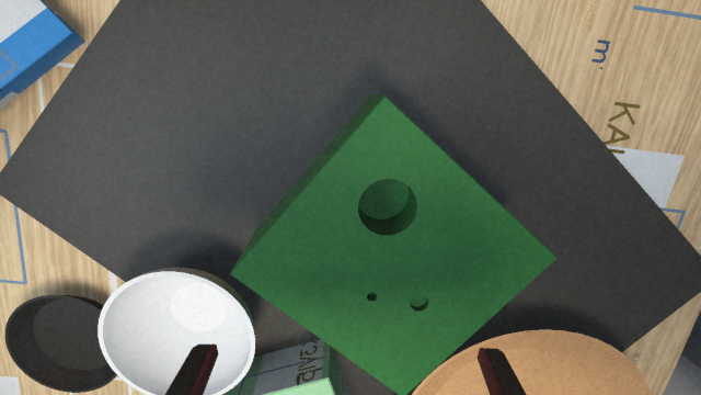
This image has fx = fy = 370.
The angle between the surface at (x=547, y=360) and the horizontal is 0°.
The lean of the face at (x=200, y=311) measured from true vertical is 90°.
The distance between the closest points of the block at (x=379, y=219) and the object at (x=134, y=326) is 0.9 in.
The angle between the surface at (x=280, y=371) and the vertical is 0°.
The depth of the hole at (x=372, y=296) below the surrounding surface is 0.2 in.
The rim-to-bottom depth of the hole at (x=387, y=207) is 0.8 in.
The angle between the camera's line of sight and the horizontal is 74°.
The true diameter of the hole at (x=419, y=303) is 0.3 in.
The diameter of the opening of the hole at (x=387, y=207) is 1.0 in.
